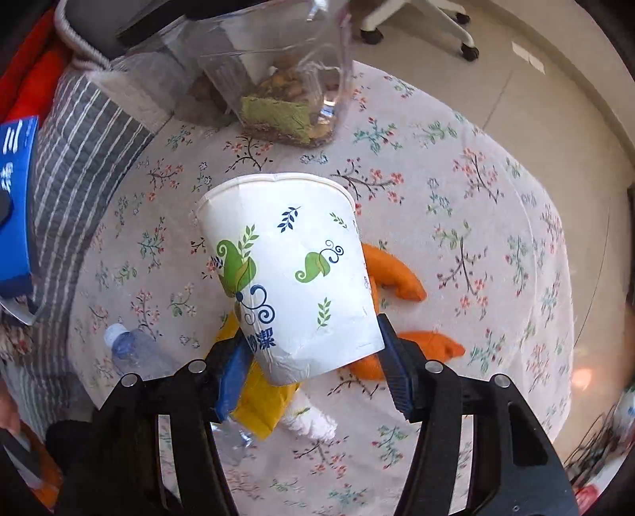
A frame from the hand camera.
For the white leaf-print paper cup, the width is 0.06 meters.
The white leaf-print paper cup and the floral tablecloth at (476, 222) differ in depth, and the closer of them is the white leaf-print paper cup.
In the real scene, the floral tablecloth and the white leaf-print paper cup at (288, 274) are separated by 0.17 meters, point to point.
